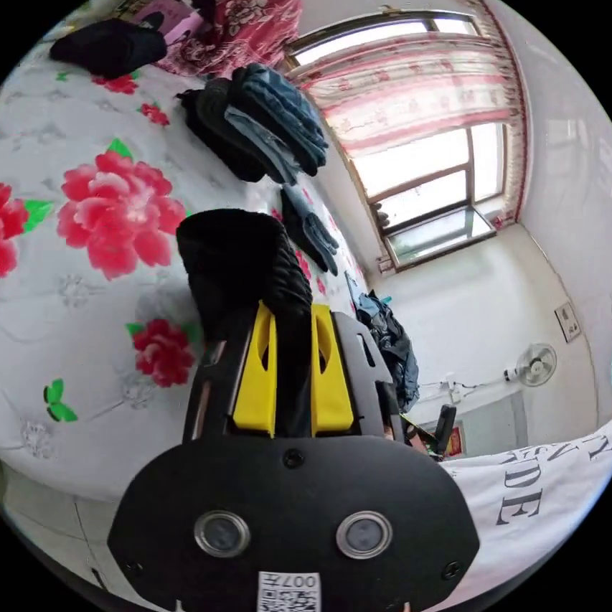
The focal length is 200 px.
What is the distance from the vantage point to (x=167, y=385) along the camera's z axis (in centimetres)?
20.5

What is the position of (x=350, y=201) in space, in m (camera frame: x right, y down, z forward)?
(0.530, -1.226, 2.159)

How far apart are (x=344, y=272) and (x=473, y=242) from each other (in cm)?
276.8

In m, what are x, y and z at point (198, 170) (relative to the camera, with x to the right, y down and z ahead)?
(-0.250, -0.316, 0.367)

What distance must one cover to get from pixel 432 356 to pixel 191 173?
3209 millimetres

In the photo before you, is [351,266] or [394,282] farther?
[394,282]

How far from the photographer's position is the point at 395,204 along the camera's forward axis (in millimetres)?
2561

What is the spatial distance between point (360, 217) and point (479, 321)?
2.284 meters

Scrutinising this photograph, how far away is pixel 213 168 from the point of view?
0.422m

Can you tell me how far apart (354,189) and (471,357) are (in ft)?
8.916

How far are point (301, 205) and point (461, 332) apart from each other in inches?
115.30

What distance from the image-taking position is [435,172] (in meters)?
1.966

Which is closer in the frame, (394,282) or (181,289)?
(181,289)

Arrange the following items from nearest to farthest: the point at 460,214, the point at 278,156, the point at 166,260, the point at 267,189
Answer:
the point at 166,260
the point at 278,156
the point at 267,189
the point at 460,214

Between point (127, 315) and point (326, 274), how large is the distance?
94.8 centimetres

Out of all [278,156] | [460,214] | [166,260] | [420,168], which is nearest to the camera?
[166,260]

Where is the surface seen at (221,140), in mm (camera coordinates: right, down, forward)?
(-229, -450, 410)

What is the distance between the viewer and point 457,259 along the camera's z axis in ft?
8.885

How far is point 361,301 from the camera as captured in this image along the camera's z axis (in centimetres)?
155.2

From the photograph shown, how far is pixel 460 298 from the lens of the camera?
2.542 meters

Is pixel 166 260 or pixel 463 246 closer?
pixel 166 260

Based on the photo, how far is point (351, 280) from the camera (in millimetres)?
1743

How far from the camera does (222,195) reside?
0.435m
